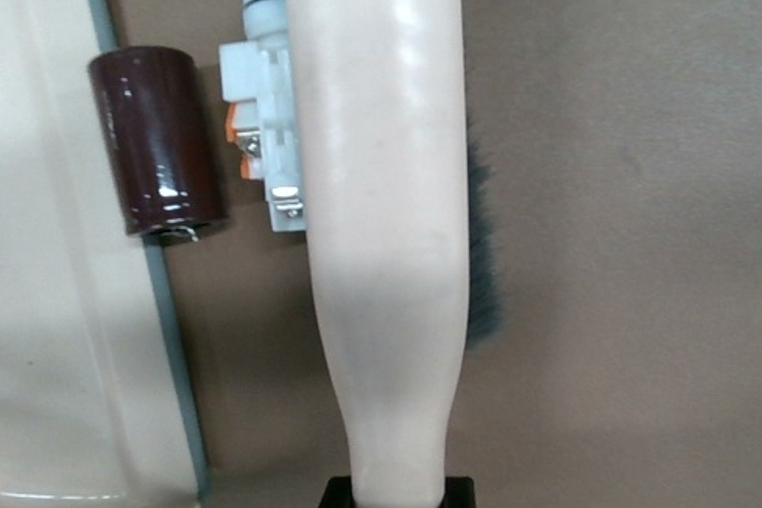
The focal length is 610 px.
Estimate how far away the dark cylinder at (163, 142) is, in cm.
16.8
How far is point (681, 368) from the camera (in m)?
0.18
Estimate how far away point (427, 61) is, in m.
0.12
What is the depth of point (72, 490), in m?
0.21
